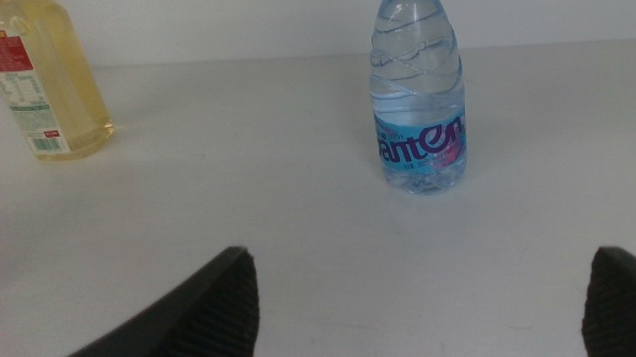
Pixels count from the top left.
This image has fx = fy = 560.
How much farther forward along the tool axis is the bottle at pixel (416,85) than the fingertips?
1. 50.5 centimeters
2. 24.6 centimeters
2.

